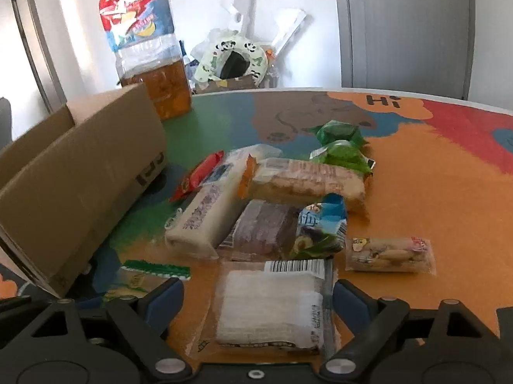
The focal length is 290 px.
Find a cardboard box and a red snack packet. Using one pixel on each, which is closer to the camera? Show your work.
Cardboard box: pixel (39, 208), depth ≈ 16.3 cm
Red snack packet: pixel (204, 168), depth ≈ 26.8 cm
Comparison: 16.3 < 26.8
Closer: cardboard box
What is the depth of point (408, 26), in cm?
127.6
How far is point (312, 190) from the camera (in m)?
0.206
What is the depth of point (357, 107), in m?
0.374
